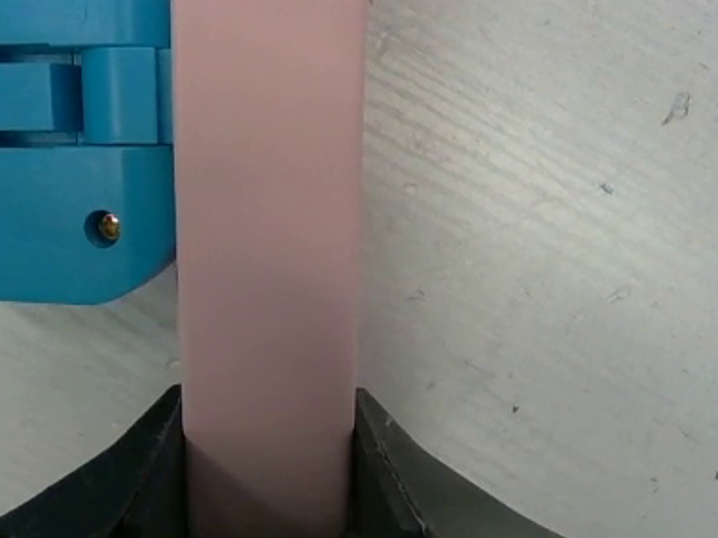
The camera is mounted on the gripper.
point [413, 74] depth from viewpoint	15 centimetres
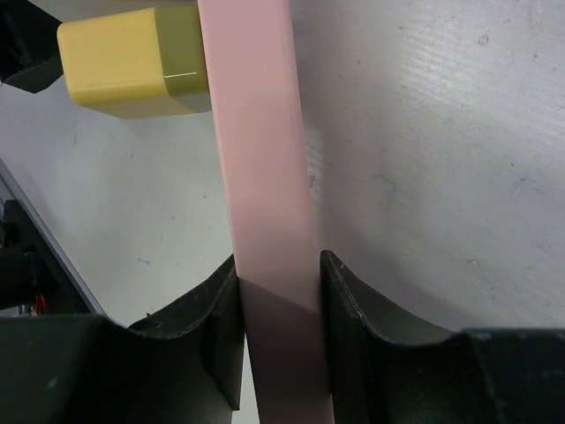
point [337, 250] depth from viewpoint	16 centimetres
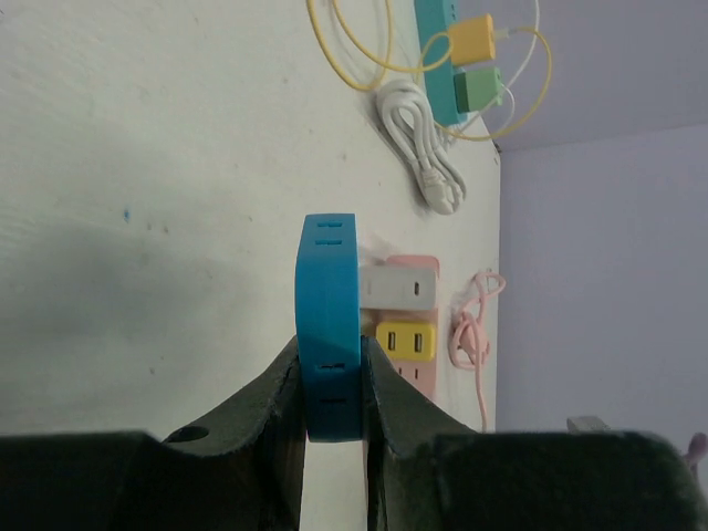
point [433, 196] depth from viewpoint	42 centimetres
